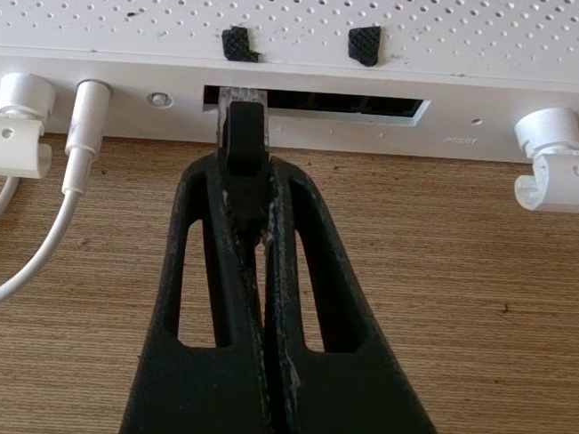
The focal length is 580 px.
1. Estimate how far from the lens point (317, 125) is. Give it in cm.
about 16.9 centimeters
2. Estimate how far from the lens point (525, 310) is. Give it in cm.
about 17.3 centimeters
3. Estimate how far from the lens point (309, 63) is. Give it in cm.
about 14.7 centimeters
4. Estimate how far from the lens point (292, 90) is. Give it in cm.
about 15.3 centimeters
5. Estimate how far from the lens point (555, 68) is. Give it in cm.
about 15.9 centimeters
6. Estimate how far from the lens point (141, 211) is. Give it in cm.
about 16.8 centimeters
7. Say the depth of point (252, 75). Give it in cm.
about 14.7 centimeters
